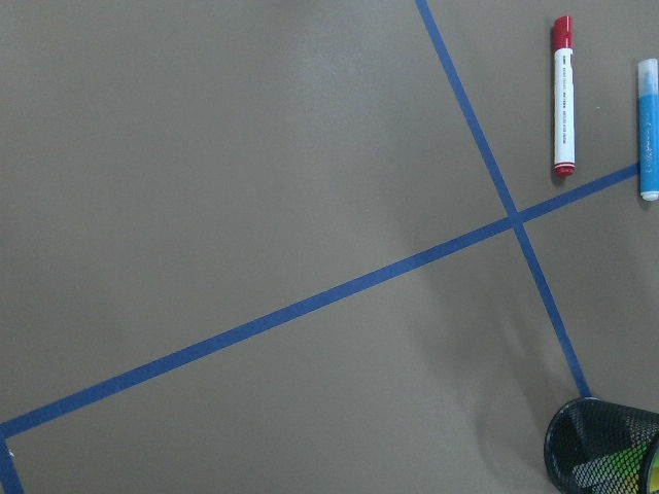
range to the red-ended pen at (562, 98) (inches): 16.1
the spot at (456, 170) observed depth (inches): 15.4
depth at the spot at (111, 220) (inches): 12.8
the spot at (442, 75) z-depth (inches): 15.7
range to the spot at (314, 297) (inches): 13.8
